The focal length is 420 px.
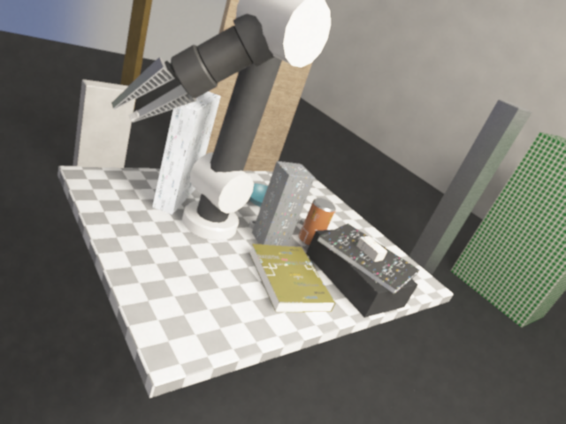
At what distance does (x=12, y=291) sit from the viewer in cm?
156.0

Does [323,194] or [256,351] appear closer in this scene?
[256,351]

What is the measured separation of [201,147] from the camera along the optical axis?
109.9 centimetres

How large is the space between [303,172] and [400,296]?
0.368 metres

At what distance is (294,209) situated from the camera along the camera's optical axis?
1029 mm

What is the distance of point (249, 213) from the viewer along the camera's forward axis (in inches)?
47.03

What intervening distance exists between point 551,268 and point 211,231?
220.7 cm

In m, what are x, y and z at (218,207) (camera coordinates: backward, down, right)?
(-0.975, -0.011, -0.148)

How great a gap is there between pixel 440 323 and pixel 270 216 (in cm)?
165.6

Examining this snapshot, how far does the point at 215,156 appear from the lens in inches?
37.85

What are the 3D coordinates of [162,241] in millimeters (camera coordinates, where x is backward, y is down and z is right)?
(-950, 67, -272)

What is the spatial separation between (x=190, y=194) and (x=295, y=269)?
1.291 ft

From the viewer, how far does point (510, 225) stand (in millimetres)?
2556

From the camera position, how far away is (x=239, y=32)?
65.4 centimetres

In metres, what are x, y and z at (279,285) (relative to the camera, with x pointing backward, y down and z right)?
(-0.906, 0.158, -0.007)

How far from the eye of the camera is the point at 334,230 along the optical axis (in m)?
1.075

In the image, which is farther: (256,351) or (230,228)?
(230,228)

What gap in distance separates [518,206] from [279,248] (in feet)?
6.730

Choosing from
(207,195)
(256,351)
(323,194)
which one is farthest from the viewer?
(323,194)

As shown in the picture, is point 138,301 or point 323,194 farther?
point 323,194

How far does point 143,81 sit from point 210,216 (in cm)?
41.0

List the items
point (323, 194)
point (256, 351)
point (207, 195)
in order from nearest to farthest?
point (256, 351) → point (207, 195) → point (323, 194)

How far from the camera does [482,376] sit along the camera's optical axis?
2.020 m
